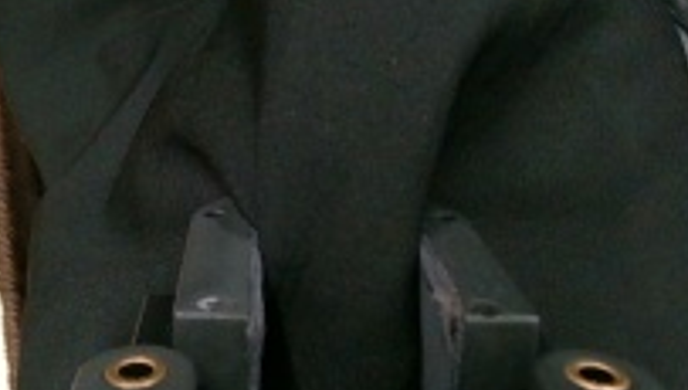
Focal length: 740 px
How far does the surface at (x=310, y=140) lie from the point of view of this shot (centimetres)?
9.2 cm.
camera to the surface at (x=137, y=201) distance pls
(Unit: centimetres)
15.2 cm.
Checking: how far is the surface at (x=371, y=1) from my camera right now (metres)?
0.099 m.
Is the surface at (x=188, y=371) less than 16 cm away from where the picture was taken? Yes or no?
Yes.
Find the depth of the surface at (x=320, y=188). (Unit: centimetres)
9.1 cm.
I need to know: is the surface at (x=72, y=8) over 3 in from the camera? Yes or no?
Yes.
